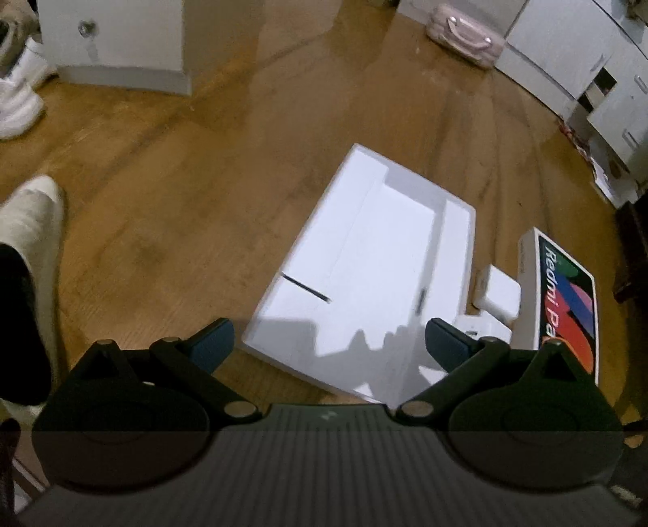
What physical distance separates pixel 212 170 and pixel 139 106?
0.189 m

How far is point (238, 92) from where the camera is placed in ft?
1.308

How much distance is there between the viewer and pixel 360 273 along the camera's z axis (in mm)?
296

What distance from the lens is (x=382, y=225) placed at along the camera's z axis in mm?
334

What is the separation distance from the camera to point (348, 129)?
0.411 metres

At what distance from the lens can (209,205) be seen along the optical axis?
294mm

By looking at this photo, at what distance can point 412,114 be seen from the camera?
1.595 feet

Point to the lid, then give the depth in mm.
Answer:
(567, 304), 311 mm

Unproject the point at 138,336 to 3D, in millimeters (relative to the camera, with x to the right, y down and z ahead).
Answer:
(-162, 71, 214)

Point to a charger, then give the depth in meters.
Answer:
(500,296), 0.298 meters

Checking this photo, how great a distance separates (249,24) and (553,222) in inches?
27.76

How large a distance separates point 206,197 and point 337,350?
0.665ft

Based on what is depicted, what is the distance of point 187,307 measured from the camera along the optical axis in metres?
0.240

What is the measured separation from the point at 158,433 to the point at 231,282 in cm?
22.1

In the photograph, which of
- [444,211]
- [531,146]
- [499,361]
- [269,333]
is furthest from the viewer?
[531,146]

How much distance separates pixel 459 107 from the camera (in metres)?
0.572

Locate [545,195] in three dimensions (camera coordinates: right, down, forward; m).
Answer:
(0.460, -0.120, 0.506)

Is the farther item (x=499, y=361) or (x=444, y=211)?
(x=444, y=211)

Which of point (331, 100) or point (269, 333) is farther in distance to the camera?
point (331, 100)
